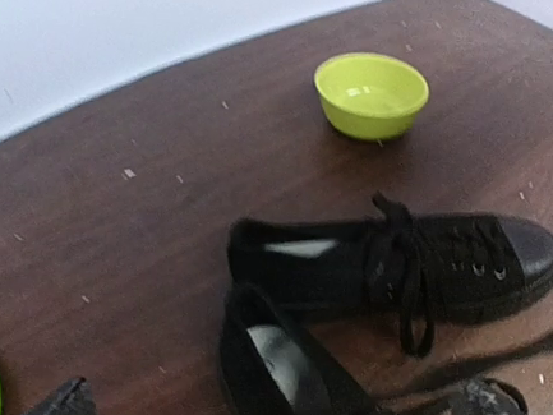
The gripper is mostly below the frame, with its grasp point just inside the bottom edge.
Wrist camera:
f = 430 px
The green bowl at pixel (369, 95) lies ahead of the gripper tips, along the gripper axis, by 39.4cm.
The horizontal offset in the image from the tool tip to the green bowl at pixel (369, 95) is 10.3cm right.
